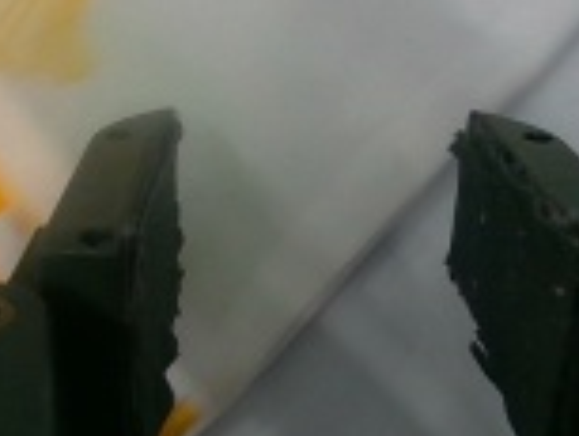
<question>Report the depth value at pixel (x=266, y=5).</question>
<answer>132 mm</answer>
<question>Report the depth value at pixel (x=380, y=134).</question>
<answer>128 mm</answer>
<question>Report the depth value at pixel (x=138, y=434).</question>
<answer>76 mm</answer>
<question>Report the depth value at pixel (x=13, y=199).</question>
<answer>124 mm</answer>
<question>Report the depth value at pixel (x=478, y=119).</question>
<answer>97 mm</answer>
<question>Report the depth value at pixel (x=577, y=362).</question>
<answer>75 mm</answer>
